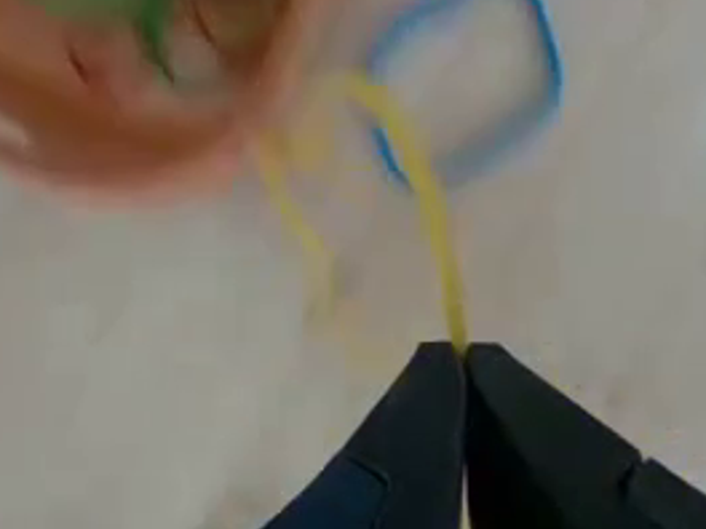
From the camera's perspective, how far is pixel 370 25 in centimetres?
24.3

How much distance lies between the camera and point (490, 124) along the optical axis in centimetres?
24.5

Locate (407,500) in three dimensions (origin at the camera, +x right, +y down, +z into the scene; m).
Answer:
(0.004, 0.018, 0.067)

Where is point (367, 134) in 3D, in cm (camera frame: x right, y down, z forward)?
(0.4, -3.7, 24.7)

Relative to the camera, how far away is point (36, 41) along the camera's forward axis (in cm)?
24.3

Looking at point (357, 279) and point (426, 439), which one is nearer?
point (426, 439)

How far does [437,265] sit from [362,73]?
0.06m

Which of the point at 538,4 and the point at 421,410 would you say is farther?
the point at 538,4

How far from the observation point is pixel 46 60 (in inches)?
9.60

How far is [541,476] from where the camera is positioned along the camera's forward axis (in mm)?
71

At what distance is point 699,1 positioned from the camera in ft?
0.78

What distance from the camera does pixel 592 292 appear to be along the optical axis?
0.25 meters

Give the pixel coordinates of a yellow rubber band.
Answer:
(437,225)

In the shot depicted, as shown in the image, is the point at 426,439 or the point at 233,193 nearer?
the point at 426,439

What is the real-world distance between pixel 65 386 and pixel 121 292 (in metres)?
0.03

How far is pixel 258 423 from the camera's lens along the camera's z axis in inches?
10.15

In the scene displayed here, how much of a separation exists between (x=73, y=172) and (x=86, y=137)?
1.1 cm

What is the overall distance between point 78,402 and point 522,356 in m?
0.13
